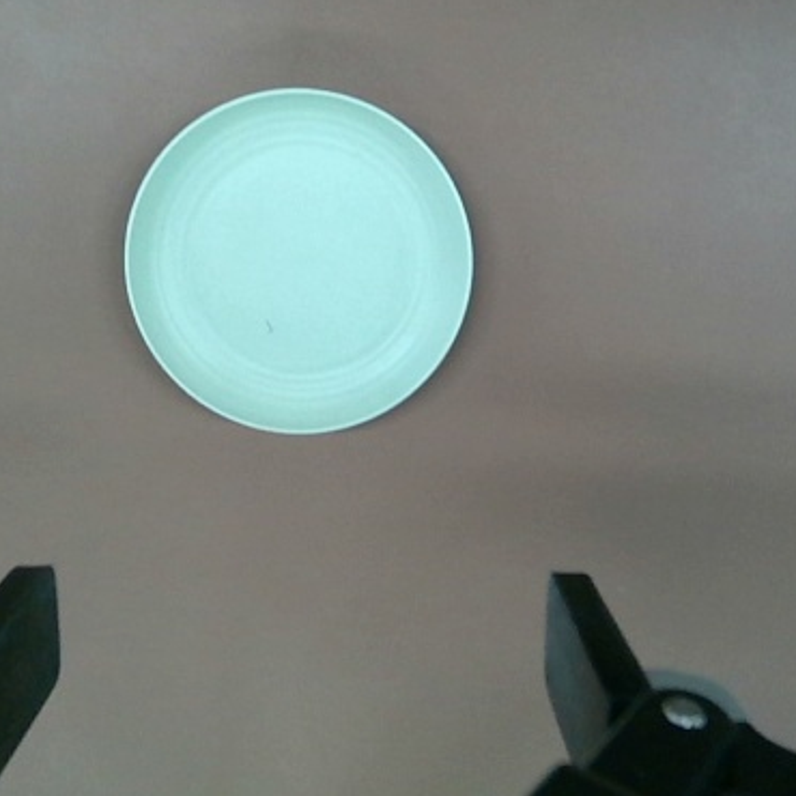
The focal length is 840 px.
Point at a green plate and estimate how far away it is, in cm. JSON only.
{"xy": [300, 250], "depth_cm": 56.2}
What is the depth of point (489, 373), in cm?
57.6
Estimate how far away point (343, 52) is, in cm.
55.0
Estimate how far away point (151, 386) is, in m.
0.58
